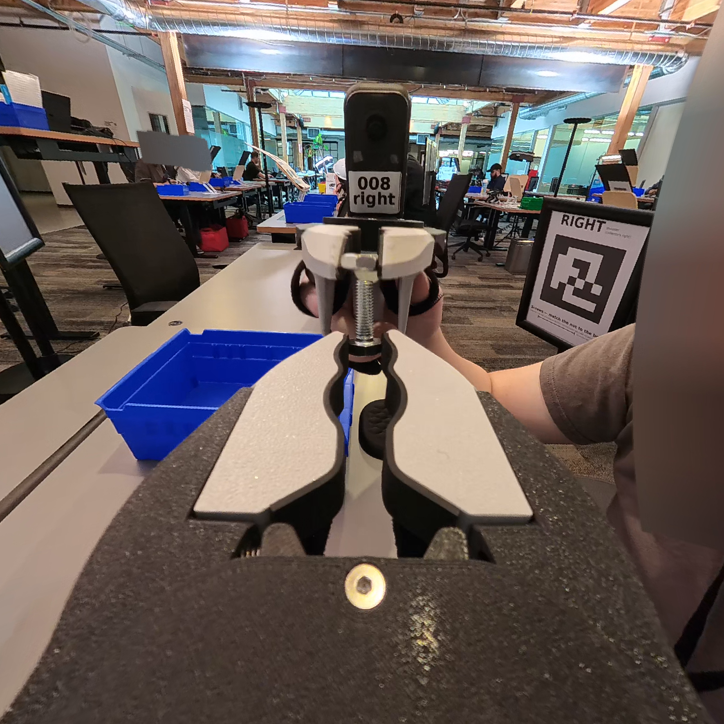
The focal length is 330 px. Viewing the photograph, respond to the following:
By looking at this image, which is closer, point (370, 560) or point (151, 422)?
point (370, 560)

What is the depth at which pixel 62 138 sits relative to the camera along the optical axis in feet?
5.862

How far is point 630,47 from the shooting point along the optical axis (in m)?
4.459

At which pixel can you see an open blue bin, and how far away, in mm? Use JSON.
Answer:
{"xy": [163, 430], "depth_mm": 410}

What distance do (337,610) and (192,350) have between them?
1.992ft

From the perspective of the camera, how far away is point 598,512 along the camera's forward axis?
0.064m

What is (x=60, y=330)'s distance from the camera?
2.331 m

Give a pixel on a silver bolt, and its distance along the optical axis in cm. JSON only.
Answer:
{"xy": [364, 303], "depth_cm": 13.3}

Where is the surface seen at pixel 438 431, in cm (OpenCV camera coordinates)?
(1.9, 1.7, 8.2)

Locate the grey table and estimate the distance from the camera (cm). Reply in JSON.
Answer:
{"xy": [40, 451], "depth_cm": 45.6}

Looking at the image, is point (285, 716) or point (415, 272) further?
point (415, 272)

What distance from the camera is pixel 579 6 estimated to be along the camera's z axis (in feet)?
14.816

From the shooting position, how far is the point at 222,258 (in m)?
4.299

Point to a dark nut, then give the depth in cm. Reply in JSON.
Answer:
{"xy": [362, 347], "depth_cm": 13.7}

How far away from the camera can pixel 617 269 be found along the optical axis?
60.5 cm

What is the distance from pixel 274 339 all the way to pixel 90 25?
771.0 centimetres

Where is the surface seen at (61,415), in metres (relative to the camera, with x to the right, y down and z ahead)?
(-0.463, 0.081, 0.521)

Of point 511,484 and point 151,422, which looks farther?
point 151,422

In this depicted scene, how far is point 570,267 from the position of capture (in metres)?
0.689

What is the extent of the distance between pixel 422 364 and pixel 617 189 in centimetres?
319.7

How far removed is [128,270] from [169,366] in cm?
95.0
